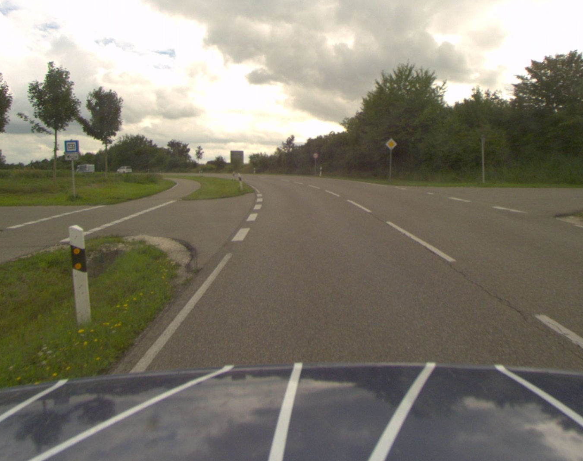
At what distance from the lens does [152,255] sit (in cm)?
789

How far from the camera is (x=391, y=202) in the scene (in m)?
15.0

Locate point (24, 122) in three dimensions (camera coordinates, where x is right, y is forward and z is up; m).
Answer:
(-14.35, 20.77, 5.85)

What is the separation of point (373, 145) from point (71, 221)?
26.0m

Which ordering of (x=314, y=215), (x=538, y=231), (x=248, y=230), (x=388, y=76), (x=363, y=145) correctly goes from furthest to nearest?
(x=363, y=145) > (x=388, y=76) > (x=314, y=215) > (x=248, y=230) > (x=538, y=231)

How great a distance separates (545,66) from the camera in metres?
24.8

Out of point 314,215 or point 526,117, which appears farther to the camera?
point 526,117

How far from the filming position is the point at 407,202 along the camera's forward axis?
14.6 metres

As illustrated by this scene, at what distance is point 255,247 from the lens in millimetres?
8249

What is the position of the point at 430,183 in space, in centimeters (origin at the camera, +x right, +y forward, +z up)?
(954, 2643, 329)

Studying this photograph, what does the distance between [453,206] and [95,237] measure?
1076 centimetres

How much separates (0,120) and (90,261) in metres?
20.3

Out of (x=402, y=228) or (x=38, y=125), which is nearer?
(x=402, y=228)

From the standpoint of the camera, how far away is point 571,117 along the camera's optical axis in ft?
75.8

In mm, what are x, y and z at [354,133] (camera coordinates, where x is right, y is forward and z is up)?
(6566, 39123, 10034)

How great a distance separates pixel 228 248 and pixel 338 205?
7.36 meters

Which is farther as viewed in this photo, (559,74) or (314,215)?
(559,74)

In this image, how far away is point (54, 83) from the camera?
66.9ft

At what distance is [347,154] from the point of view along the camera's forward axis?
136 feet

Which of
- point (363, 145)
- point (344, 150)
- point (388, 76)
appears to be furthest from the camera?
point (344, 150)

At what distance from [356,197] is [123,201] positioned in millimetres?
11695

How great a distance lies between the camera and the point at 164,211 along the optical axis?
1571cm

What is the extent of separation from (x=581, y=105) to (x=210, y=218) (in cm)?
2291
